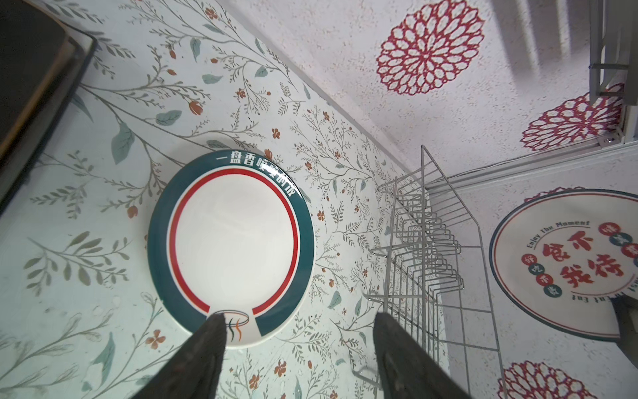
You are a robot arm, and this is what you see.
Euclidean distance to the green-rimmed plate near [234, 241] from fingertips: 18.8 centimeters
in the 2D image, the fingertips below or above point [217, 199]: below
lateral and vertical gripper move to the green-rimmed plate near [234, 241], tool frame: 7.5 centimeters to the left and 7.5 centimeters down
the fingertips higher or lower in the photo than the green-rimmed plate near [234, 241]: lower
